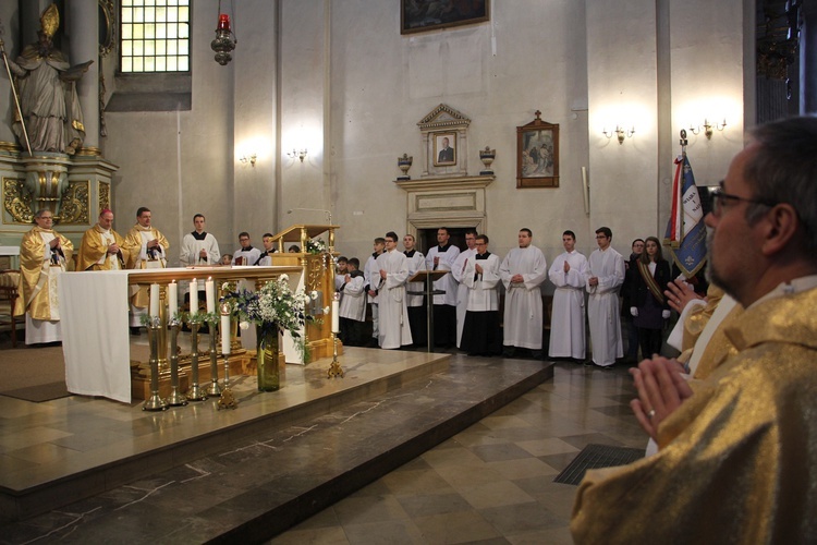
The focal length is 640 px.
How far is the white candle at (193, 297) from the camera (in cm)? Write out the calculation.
Opposite edges: (192, 279), (194, 315)
Real size ≈ 31.0 cm
Apparent size = √((194 − 192)² + (315 − 279)²) = 36 px
Distance = focal length × real size ÷ apparent size = 640 × 31.0 ÷ 36 = 551.1 cm
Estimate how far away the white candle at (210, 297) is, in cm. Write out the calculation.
Opposite edges: (209, 277), (211, 313)
Real size ≈ 32.2 cm
Apparent size = √((211 − 209)² + (313 − 277)²) = 36 px
Distance = focal length × real size ÷ apparent size = 640 × 32.2 ÷ 36 = 572.4 cm
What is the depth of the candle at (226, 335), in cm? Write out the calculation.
Opposite edges: (225, 314), (226, 355)
Real size ≈ 33.5 cm
Apparent size = √((226 − 225)² + (355 − 314)²) = 41 px
Distance = focal length × real size ÷ apparent size = 640 × 33.5 ÷ 41 = 522.9 cm
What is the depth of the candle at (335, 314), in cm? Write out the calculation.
Opposite edges: (335, 299), (335, 333)
Real size ≈ 35.9 cm
Apparent size = 333 − 299 = 34 px
Distance = focal length × real size ÷ apparent size = 640 × 35.9 ÷ 34 = 675.8 cm
